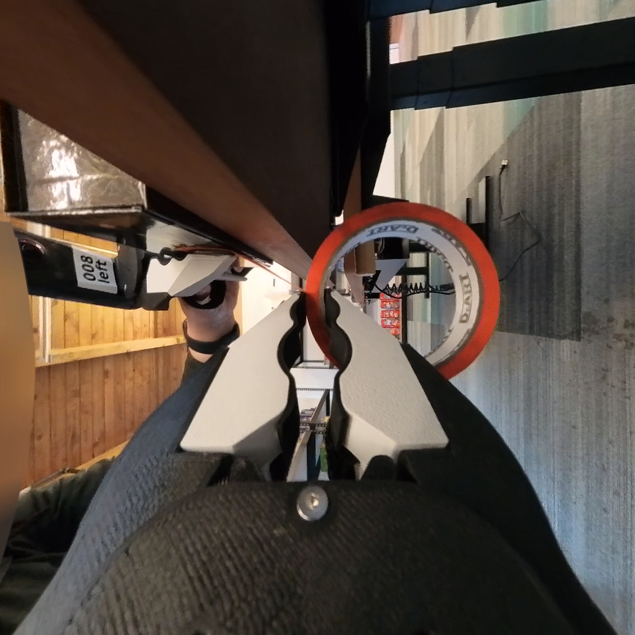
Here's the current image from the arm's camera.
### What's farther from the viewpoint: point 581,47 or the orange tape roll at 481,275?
point 581,47

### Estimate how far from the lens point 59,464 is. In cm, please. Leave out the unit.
247.4

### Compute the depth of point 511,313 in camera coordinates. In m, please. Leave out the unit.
1.224

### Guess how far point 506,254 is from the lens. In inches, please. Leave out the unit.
49.9

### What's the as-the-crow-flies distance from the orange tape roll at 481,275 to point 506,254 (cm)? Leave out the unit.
143.2

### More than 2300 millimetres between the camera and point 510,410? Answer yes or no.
No.

